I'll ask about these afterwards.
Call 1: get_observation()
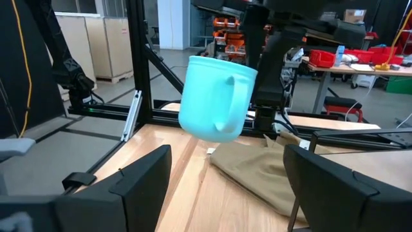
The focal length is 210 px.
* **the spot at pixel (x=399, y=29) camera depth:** 3.37 meters.
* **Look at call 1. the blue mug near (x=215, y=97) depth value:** 0.23 meters.
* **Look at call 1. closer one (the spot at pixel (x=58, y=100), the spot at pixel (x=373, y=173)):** The spot at pixel (x=373, y=173).
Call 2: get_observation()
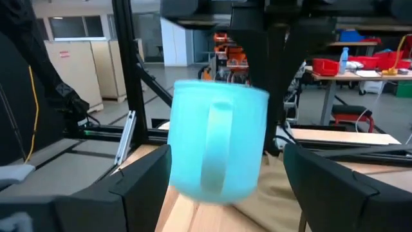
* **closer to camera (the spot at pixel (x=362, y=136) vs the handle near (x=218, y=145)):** The handle near (x=218, y=145).
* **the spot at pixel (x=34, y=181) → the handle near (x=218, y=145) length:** 2.34 meters.
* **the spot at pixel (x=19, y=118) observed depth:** 2.01 meters.
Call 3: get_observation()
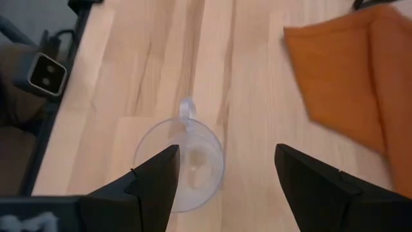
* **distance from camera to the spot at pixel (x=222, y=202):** 0.23 meters.
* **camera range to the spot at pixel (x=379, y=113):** 0.22 meters.
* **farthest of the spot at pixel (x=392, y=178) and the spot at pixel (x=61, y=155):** The spot at pixel (x=61, y=155).
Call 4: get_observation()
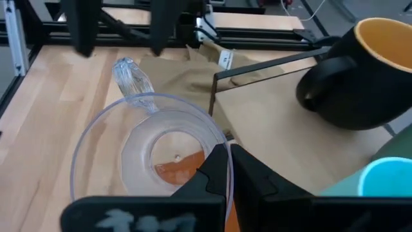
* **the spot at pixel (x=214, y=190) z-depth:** 0.06 meters.
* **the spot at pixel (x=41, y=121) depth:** 0.40 meters.
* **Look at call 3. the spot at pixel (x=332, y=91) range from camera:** 0.24 meters.
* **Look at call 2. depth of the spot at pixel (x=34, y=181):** 1.82 meters.
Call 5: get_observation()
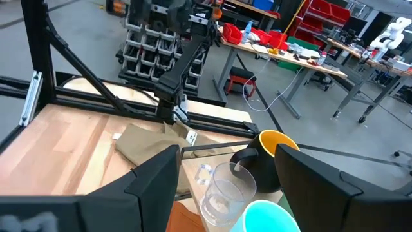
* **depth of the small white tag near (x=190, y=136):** 0.68 meters.
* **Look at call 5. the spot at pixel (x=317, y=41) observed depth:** 4.33 meters.
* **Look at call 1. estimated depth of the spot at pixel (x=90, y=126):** 2.38 meters.
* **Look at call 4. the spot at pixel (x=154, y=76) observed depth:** 0.48 meters.
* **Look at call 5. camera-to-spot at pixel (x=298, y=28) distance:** 4.30 meters.
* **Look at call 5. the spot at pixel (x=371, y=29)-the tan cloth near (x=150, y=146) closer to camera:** The tan cloth near (x=150, y=146).
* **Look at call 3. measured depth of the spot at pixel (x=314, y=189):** 0.07 meters.
